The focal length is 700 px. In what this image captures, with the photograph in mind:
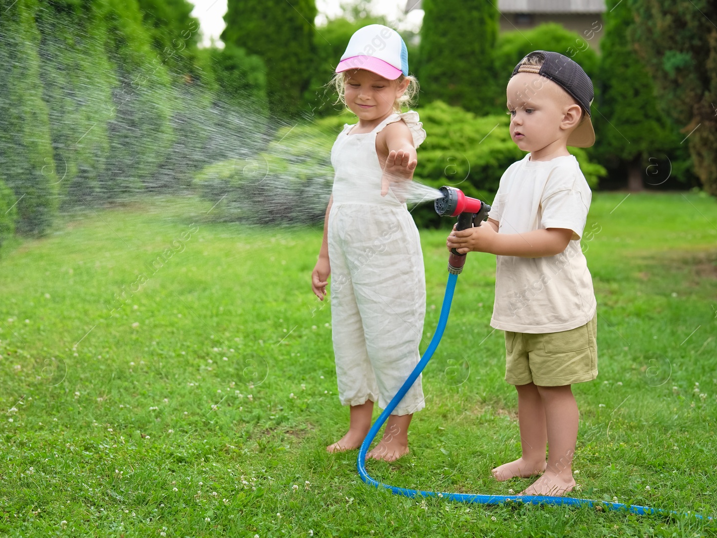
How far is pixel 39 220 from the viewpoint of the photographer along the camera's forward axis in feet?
22.0

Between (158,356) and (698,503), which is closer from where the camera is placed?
(698,503)

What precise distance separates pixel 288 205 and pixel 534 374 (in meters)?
1.73

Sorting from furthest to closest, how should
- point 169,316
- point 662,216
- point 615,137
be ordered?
point 615,137, point 662,216, point 169,316

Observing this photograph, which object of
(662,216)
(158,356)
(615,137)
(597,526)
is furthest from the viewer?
(615,137)

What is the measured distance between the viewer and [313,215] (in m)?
3.55

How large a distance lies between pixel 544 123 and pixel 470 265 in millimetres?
4957

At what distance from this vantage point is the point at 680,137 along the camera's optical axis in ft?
47.9

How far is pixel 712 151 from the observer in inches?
264

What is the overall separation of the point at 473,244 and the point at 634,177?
17280 mm

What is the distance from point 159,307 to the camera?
5545mm

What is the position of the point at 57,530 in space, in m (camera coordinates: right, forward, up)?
(-1.06, 2.44, -0.92)

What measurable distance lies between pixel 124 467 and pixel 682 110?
20.9ft

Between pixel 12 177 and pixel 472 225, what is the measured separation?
5329 millimetres

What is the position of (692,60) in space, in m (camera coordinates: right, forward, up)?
(3.12, 6.56, 1.95)

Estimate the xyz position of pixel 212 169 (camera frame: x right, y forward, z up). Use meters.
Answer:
(-1.00, 4.77, 0.68)

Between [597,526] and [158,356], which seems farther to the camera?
[158,356]

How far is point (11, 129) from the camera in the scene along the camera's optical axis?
20.8 ft

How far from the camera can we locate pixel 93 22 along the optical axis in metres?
6.31

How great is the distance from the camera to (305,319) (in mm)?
5278

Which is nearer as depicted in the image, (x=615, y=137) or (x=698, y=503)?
(x=698, y=503)

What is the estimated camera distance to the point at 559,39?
54.9 ft

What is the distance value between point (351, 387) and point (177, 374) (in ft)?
4.59
